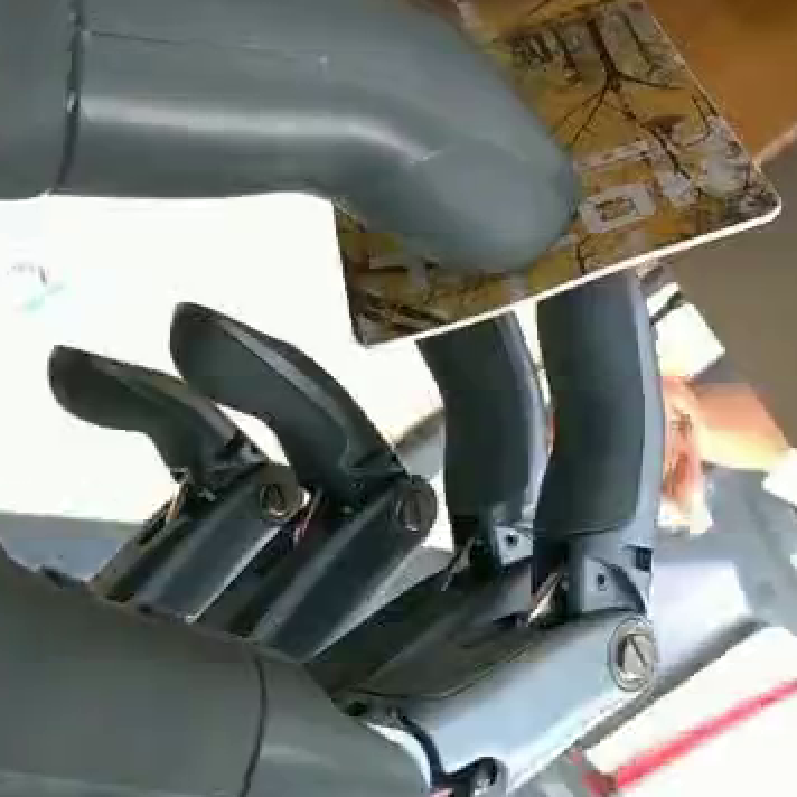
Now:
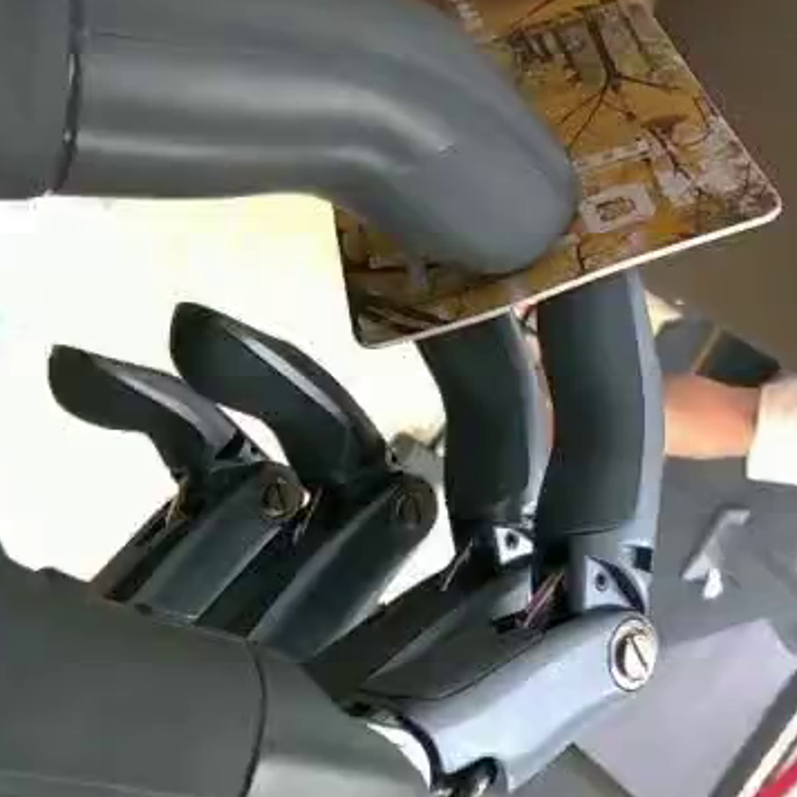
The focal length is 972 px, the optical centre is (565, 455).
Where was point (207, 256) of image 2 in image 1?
[300, 239]
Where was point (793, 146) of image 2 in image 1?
out of view
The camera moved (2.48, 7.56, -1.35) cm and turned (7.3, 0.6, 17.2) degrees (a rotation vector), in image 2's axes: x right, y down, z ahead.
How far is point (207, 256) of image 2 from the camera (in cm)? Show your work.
In image 1: (300, 239)
Lens distortion: small
Corrected for the turn = (300, 239) rotated by (-7.3, -0.6, -17.2) degrees = (260, 452)
Parallax in y = 452 - 256 = 196 px
Pixels from centre = 452 - 455 = -3 px
Depth = (focal length × move down - pixels from centre × move ahead) / parallax = (972 × 7.56 - (-3) × (-1.35)) / 196 = (7348.32 - 4.05) / 196 = 7344.27 / 196 = 37.5 cm
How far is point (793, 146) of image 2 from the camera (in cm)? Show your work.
In image 1: out of view, so can't triangulate
Estimated depth ≈ 42.2 cm
